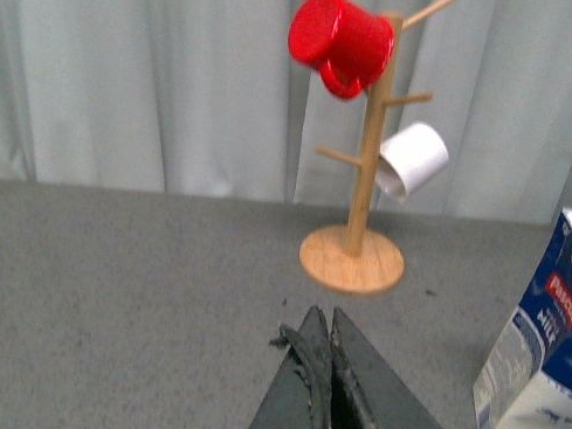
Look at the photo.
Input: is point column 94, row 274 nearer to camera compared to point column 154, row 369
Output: no
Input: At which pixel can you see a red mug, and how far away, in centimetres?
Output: column 338, row 37, 40 cm
